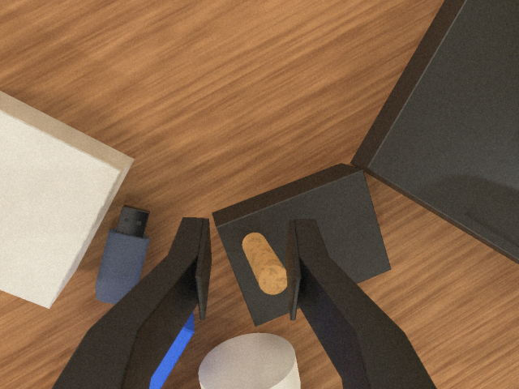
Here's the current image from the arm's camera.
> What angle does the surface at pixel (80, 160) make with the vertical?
90°
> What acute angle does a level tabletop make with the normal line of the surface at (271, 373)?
0°
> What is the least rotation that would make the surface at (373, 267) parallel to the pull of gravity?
90°
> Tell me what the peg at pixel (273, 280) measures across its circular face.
0.010 m
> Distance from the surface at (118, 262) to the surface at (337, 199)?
0.101 m
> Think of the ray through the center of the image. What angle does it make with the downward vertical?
15°
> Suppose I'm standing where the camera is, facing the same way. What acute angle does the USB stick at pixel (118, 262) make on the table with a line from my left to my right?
73°
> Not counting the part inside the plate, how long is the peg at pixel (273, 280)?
0.039 m
